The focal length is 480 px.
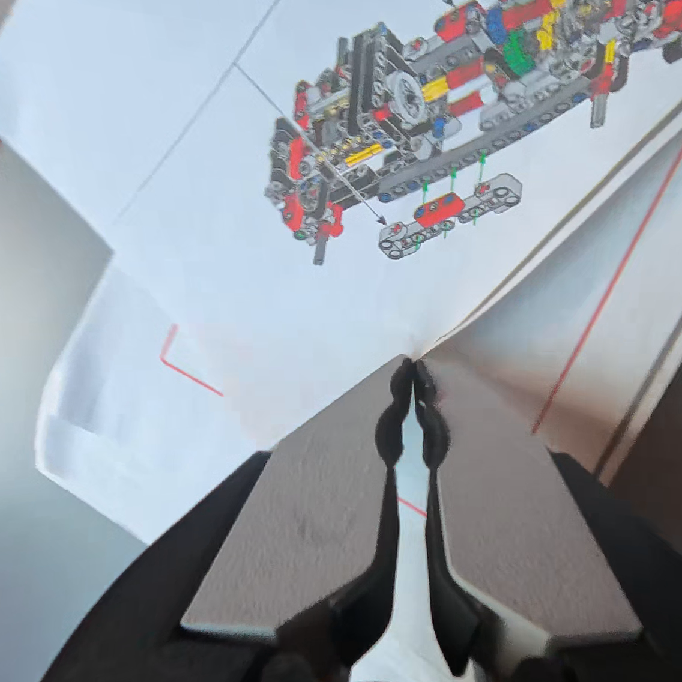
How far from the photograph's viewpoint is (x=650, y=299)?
12.9 cm

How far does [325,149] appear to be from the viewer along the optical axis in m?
0.177

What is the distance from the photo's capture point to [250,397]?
0.178 metres

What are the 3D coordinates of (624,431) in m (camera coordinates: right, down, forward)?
(0.082, 0.027, 0.127)

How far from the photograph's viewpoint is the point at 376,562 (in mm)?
69

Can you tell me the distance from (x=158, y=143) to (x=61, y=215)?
0.060m

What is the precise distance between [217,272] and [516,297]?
0.106 m

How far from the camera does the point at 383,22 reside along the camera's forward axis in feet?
0.562

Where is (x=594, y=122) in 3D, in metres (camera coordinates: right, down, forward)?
(0.076, -0.064, 0.144)

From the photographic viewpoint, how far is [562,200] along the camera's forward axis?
0.475 ft

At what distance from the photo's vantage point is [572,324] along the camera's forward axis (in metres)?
0.138

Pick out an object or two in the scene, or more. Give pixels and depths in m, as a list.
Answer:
- open instruction booklet [275, 19]: 0.184 m

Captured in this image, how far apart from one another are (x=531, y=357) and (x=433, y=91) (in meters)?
0.091

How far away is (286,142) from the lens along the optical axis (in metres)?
0.182

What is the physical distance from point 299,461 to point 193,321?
0.359 ft
